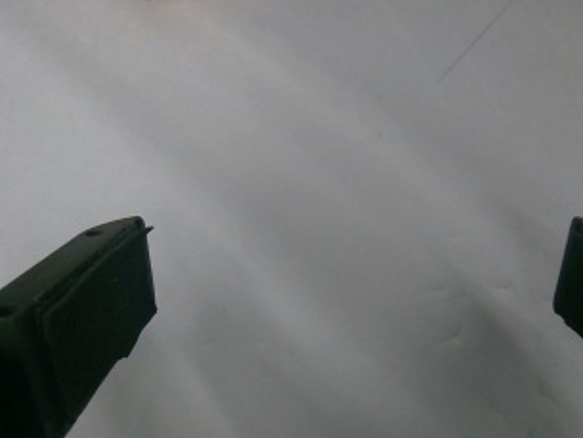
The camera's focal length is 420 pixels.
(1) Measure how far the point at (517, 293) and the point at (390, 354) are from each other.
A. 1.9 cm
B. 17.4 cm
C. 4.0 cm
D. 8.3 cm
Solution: C
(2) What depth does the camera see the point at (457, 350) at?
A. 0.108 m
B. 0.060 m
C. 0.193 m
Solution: A
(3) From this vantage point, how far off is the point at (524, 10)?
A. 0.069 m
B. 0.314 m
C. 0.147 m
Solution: C
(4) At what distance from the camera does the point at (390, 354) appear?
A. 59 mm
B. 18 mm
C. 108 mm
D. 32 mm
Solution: C
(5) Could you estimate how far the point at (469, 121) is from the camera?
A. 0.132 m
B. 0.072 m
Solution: A
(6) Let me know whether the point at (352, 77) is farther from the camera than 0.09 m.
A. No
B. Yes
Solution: B
